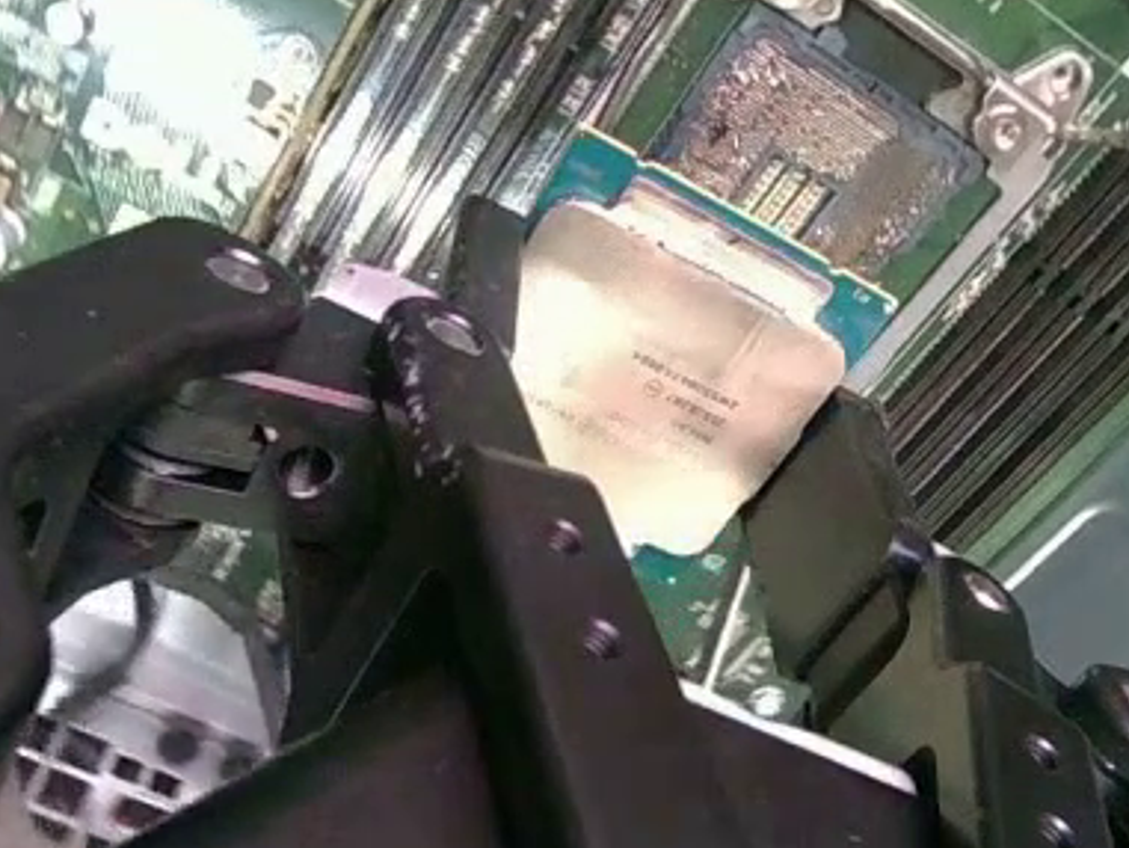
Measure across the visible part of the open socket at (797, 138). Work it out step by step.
True size ≈ 5.1 cm
Edge pixels: (702, 77), (931, 225)
Size in the image = √((931 - 702)² + (225 - 77)²) = 273 px
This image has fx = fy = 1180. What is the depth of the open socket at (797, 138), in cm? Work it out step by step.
Distance from the camera = focal length × true size / size in the image = 1180 × 5.1 / 273 = 22.0 cm
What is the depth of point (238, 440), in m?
0.103
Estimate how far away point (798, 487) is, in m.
0.149
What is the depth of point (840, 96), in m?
0.202
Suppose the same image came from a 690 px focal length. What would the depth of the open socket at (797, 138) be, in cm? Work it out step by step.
Distance from the camera = focal length × true size / size in the image = 690 × 5.1 / 273 = 12.9 cm
